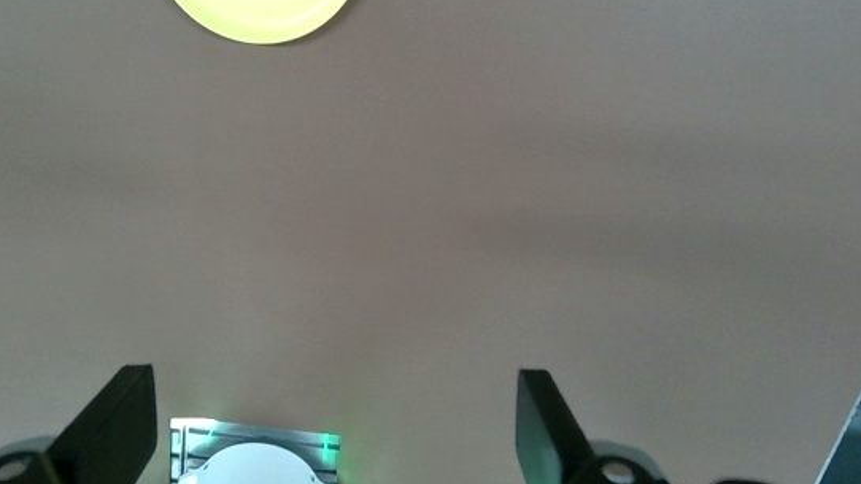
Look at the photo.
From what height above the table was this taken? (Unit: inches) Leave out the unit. 22.3
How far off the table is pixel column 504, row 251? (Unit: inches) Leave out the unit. 0.0
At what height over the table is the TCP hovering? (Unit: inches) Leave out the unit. 16.9
